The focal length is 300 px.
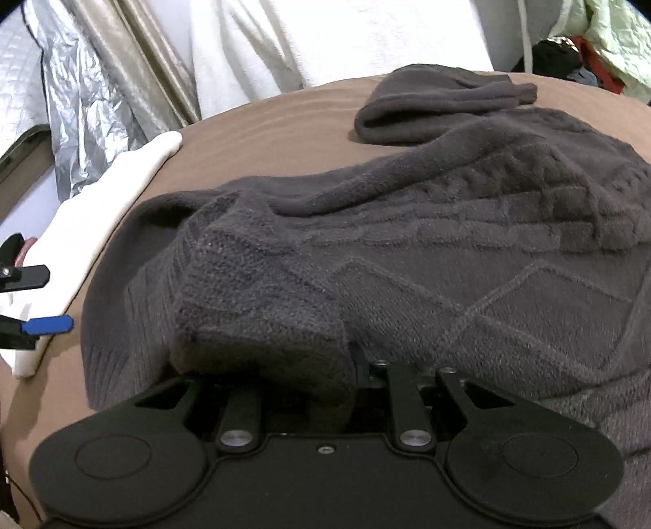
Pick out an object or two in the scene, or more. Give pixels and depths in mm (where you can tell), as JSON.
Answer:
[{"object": "brown bed", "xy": [265, 122], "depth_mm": 383}, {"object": "dark sweater", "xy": [407, 252]}]

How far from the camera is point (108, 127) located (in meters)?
0.826

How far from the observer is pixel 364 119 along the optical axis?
0.271 meters

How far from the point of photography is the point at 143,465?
42 mm

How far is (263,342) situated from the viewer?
0.080 m

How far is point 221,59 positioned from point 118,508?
89.5 centimetres

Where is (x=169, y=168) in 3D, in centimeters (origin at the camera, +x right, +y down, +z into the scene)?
(-24.8, -19.4, 40.8)

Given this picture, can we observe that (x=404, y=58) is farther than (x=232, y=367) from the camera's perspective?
Yes

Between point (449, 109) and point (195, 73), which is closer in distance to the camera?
point (449, 109)

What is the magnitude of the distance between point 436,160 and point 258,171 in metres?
0.175

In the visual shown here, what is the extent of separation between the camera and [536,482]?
3.6 cm

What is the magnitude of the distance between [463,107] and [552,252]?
0.196 m

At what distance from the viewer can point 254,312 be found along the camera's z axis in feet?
0.273

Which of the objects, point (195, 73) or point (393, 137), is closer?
point (393, 137)

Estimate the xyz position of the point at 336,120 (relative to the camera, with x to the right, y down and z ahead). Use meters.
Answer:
(0.016, -0.197, 0.310)

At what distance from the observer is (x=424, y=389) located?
8.6 cm

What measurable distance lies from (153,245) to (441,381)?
0.218 metres

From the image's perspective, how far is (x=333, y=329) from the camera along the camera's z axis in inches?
3.29
